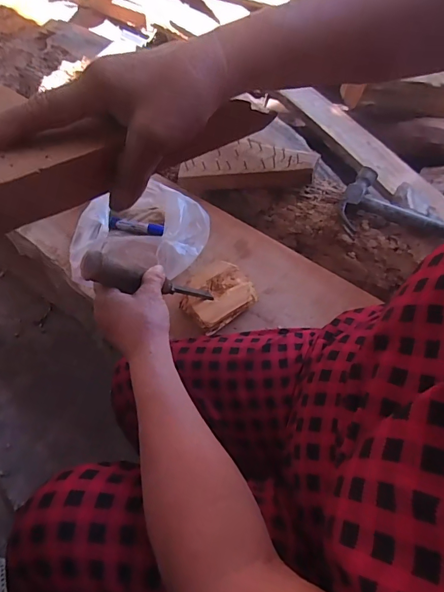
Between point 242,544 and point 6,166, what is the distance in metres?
0.27

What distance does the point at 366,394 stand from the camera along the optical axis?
0.856 feet

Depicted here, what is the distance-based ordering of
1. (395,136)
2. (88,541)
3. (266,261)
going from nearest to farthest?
(88,541) < (266,261) < (395,136)

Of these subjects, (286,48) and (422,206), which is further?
(422,206)

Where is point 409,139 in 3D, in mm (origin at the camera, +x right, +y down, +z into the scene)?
(524, -437, 1122)

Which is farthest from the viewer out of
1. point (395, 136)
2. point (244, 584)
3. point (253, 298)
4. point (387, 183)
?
point (395, 136)

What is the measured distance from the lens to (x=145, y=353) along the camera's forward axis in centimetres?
35.8

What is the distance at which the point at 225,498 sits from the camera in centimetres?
27.5

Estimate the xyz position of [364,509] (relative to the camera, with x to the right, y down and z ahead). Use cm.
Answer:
(6.6, 10.0, 18.6)

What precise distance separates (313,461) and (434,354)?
0.13 m

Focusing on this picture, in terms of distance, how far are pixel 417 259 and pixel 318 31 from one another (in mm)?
441

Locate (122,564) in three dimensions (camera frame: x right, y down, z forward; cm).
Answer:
(-7.0, 18.7, 27.5)

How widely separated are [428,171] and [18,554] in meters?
1.24

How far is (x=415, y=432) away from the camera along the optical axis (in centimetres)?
18.2

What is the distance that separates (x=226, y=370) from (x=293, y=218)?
350mm

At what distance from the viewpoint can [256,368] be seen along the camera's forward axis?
17.74 inches

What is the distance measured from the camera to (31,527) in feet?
0.94

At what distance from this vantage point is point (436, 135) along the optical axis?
1.11 meters

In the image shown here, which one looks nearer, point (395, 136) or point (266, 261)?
point (266, 261)

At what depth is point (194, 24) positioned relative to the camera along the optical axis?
1.65 metres

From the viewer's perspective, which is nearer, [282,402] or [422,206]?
[282,402]

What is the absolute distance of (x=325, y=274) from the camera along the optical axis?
2.105 ft

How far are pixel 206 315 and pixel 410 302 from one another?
35.0cm
